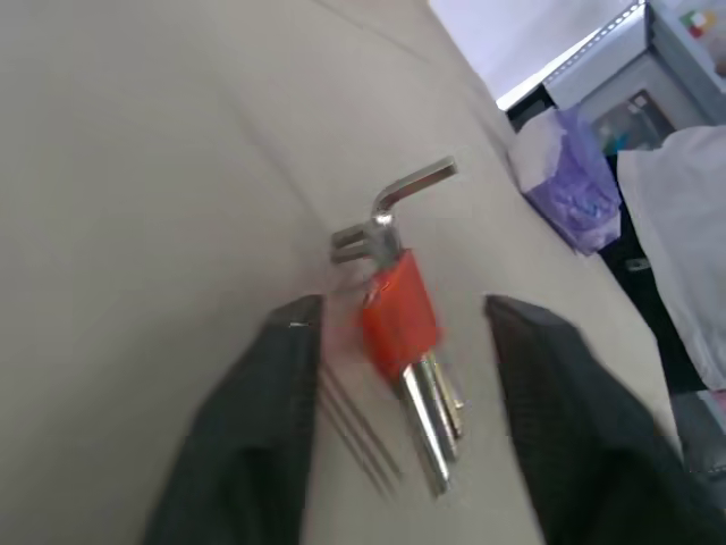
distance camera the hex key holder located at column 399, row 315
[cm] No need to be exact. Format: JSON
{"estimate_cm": 12}
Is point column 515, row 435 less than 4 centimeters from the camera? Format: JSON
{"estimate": false}
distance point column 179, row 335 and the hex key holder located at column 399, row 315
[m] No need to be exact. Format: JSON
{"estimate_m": 0.06}
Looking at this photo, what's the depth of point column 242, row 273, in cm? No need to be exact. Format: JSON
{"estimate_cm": 10}
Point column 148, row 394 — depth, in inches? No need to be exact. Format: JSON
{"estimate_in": 3}
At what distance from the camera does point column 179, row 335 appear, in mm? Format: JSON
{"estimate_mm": 79}
